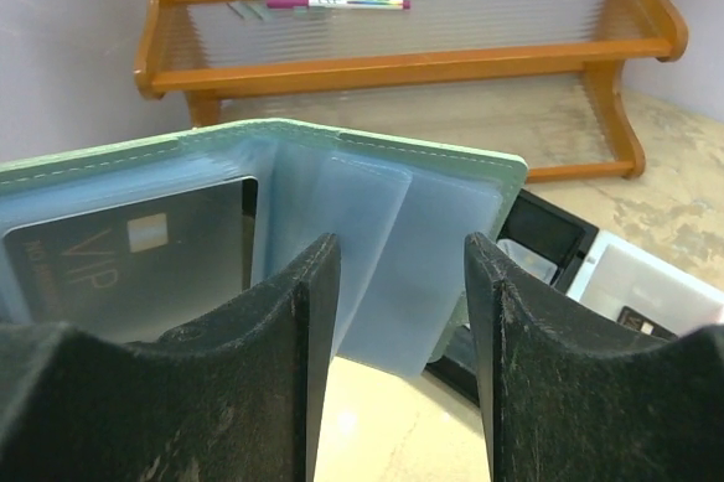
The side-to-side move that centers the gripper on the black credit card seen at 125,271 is 0.068 m left.
